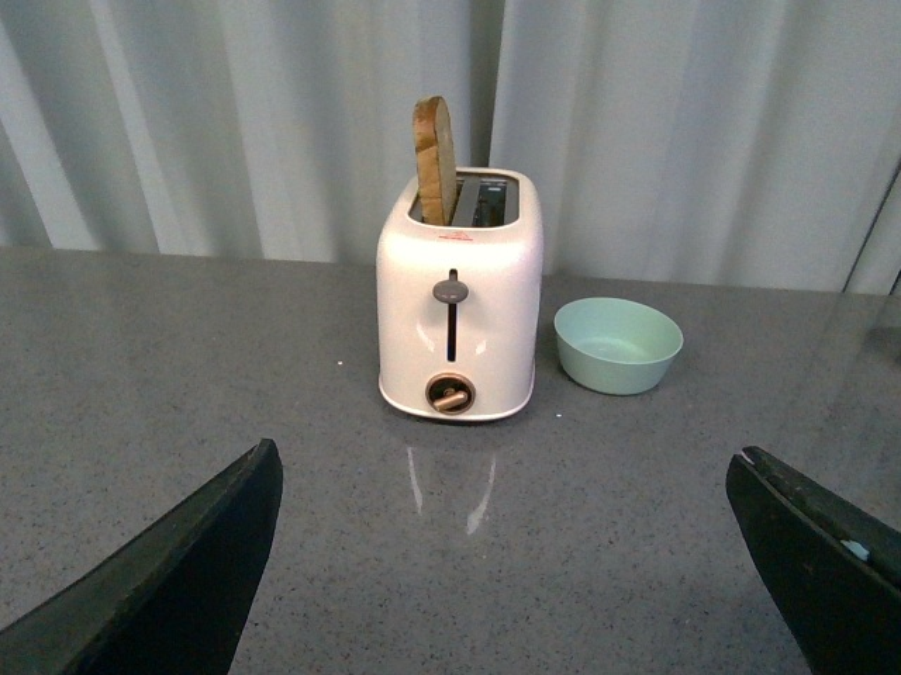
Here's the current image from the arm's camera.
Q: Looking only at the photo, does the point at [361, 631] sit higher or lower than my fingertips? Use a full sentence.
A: The point at [361, 631] is lower in the photo.
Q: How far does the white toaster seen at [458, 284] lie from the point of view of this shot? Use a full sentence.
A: By my estimate, the white toaster seen at [458, 284] is 0.382m from the camera.
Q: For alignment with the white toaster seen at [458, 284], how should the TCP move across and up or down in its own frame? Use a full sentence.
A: It's 0.003m to the left and 0.086m down in the gripper's frame.
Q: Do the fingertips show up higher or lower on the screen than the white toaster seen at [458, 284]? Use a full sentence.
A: The fingertips are lower in the image.
